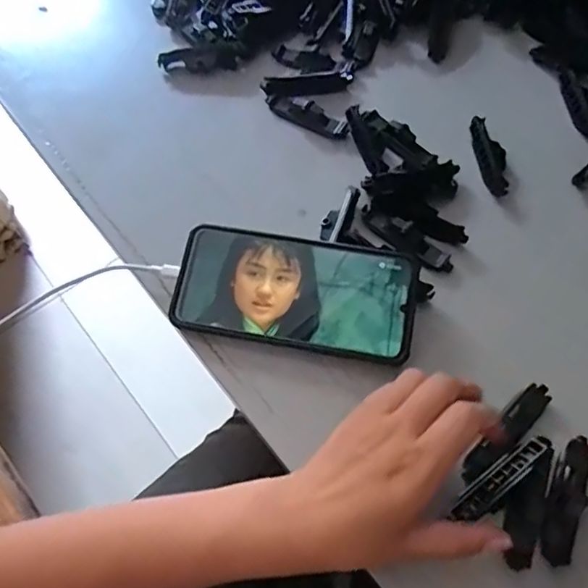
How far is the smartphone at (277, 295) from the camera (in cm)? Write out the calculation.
Opposite edges: (178, 273), (415, 312)
True size across the line of sight ~ 17.1 cm
Apparent size = sqrt((415 - 178)**2 + (312 - 273)**2) = 240 px
Focal length ~ 550 px
Depth = focal length * true size / apparent size = 550 * 17.1 / 240 = 39.2 cm
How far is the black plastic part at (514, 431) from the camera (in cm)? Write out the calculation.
Opposite edges: (546, 386), (463, 480)
True size across the line of sight ~ 8.2 cm
Apparent size = sqrt((546 - 463)**2 + (480 - 386)**2) = 125 px
Depth = focal length * true size / apparent size = 550 * 8.2 / 125 = 36.1 cm
